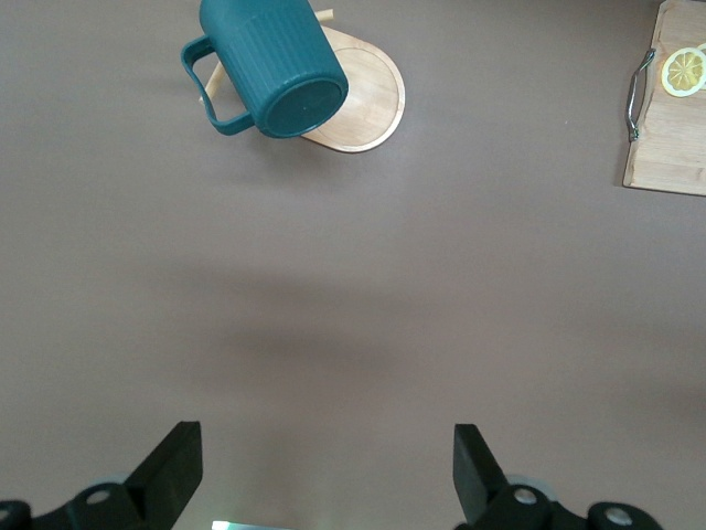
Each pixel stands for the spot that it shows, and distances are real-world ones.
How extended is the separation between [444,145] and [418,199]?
0.08 metres

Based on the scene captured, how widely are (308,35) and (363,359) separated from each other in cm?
44.3

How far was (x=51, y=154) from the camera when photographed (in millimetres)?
542

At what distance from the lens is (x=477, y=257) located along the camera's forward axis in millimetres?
605

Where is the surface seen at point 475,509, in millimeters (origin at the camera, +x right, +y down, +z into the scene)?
(35, 70, 124)

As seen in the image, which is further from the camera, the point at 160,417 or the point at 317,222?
the point at 160,417

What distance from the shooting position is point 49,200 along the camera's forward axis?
55.2 centimetres

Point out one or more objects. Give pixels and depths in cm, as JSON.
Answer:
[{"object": "cup", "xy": [270, 66], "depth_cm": 28.4}]

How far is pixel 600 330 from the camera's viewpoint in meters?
0.64

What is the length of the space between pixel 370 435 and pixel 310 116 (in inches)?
19.30

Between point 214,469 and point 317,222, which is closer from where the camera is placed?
point 317,222

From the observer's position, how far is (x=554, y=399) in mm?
656

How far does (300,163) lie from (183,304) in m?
0.25

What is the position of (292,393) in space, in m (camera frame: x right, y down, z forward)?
(-0.093, 0.182, 0.626)

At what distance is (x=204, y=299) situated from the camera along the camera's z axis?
0.59 metres

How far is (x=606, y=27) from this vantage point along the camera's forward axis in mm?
555

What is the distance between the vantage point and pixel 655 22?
1.827ft

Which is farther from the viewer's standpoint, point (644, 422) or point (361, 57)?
point (644, 422)
